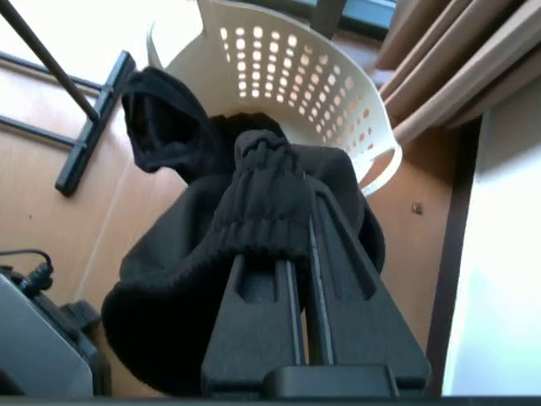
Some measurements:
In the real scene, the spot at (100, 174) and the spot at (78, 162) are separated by six centimetres, point to point.
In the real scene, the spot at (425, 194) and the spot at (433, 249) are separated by fourteen centimetres, point to point.
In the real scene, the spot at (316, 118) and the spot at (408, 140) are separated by twenty-four centimetres, point to point.
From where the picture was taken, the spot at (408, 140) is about eighty-seven centimetres away.
